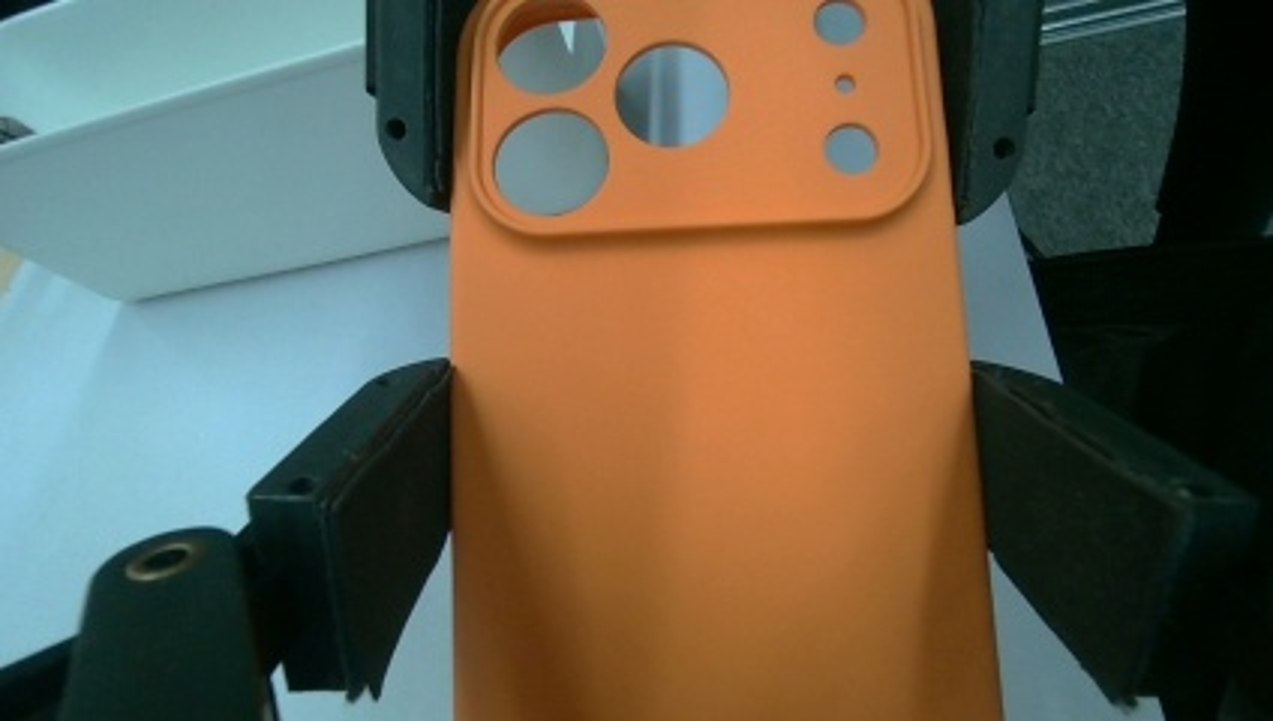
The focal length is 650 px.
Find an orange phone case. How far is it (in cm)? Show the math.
Pixel: (722, 533)
Endpoints: (454, 360), (968, 360)
Apparent size = 968 − 454 = 514 px
True size ≈ 6.9 cm
Depth = focal length × true size ÷ apparent size = 650 × 6.9 ÷ 514 = 8.7 cm
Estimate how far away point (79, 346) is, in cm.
31.5
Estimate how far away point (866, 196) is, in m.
0.086
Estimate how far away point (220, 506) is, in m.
0.243
